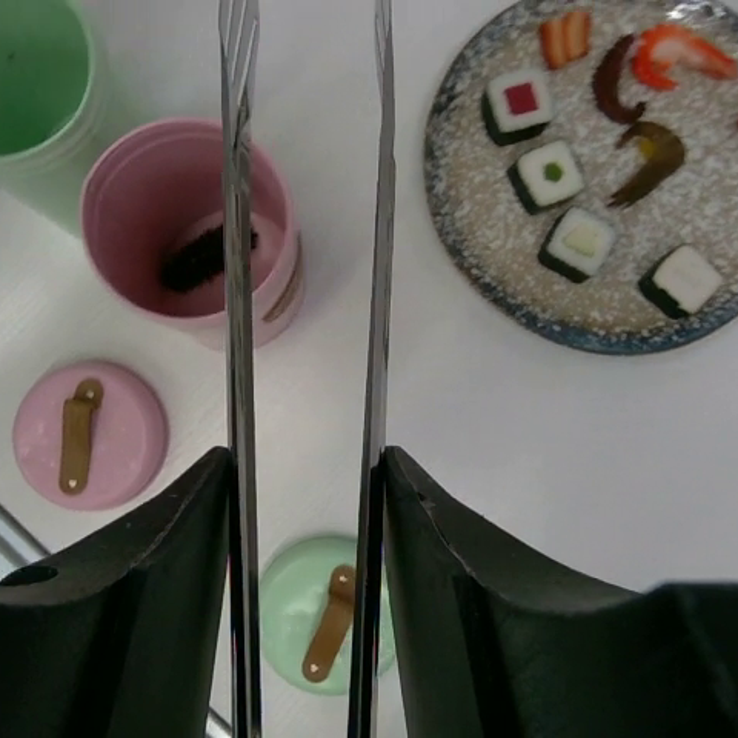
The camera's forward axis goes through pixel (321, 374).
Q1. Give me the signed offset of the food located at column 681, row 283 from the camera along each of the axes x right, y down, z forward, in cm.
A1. (24.7, -6.2, 40.8)

